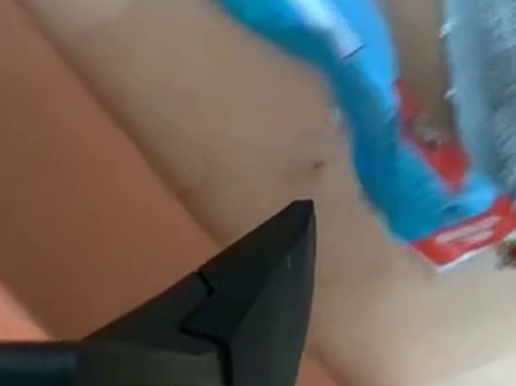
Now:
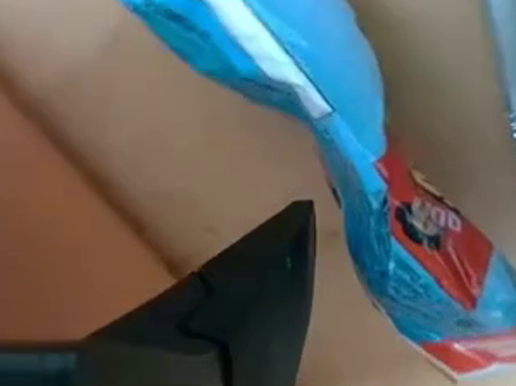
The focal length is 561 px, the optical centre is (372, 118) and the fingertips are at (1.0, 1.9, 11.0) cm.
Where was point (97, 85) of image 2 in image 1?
[127, 30]
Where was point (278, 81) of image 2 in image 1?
[315, 27]
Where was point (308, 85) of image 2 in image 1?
[340, 29]
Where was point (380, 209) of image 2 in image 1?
[392, 121]
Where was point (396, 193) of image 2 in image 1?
[407, 107]
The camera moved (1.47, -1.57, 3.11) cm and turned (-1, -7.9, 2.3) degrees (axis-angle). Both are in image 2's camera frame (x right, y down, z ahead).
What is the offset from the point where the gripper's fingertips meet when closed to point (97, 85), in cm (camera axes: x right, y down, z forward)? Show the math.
Same point in image 1: (127, 30)
Lens distortion: small
Corrected for the turn = (127, 30) rotated by (1, 7.9, -2.3) degrees = (211, 32)
Parallax in x = 211 − 97 = 114 px
Pixels from centre = 211 − 372 = -161 px
Depth = (focal length × move right − pixels from centre × move ahead) ÷ parallax = (561 × 1.47 − (-161) × 3.11) ÷ 114 = (824.67 − (-500.71)) ÷ 114 = 1325.38 ÷ 114 = 11.6 cm
Right of the camera = (x − centre x) × depth ÷ focal length = (97 − 372) × 11.6 ÷ 561 = -5.7 cm
Down from the camera = (y − centre y) × depth ÷ focal length = (85 − 118) × 11.6 ÷ 561 = -0.7 cm
From the fingertips = (right, down, depth) − fingertips = (-5.7, -0.7, 11.6) − (1.0, 1.9, 11.0) = (-6.7, -2.6, 0.6) cm
Would the fingertips close on that exact spot? no
